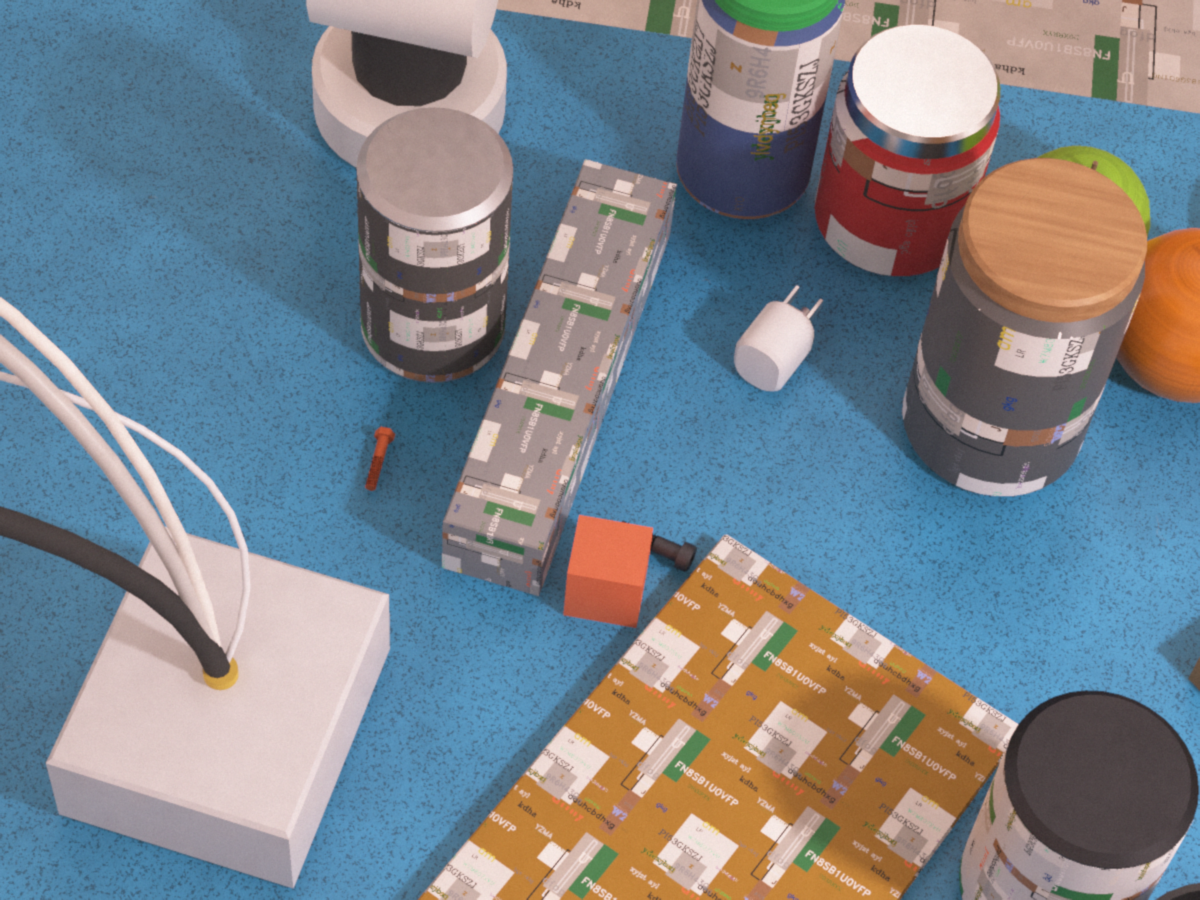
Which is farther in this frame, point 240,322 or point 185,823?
point 240,322

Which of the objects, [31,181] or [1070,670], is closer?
[1070,670]

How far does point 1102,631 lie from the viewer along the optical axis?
46.70 inches

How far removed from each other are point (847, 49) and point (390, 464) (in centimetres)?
131.0

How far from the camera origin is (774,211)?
1.288 meters

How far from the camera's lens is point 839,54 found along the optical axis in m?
2.426

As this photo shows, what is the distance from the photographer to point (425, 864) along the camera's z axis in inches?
43.67

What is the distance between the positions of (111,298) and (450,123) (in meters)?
0.196

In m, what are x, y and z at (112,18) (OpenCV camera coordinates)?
(-0.239, -0.212, 1.339)

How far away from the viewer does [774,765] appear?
3.708 ft

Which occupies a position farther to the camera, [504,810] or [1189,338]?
[1189,338]

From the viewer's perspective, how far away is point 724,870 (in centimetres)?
110.4

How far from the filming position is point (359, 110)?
4.174ft

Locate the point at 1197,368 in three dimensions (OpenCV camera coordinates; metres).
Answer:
(0.264, -0.036, 1.205)

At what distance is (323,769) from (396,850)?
0.168 ft

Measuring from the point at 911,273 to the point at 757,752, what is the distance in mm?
264

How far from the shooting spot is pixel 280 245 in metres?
1.271
